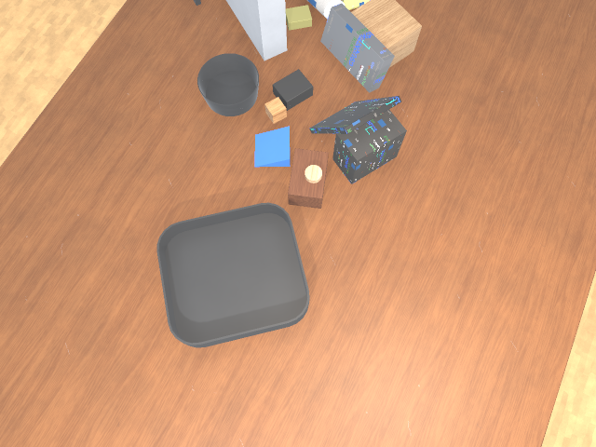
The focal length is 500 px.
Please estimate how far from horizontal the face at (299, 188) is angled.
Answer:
About 0°.
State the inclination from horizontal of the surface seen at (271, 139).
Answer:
About 25°.
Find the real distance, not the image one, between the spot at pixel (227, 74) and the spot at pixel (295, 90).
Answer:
About 150 mm.
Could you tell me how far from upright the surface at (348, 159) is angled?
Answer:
About 0°.
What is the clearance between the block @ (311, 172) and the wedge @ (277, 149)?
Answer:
About 8 mm.
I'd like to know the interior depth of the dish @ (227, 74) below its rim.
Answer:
About 44 mm.
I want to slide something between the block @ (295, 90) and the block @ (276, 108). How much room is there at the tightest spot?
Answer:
About 6 mm.
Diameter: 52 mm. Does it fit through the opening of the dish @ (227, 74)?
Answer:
Yes.
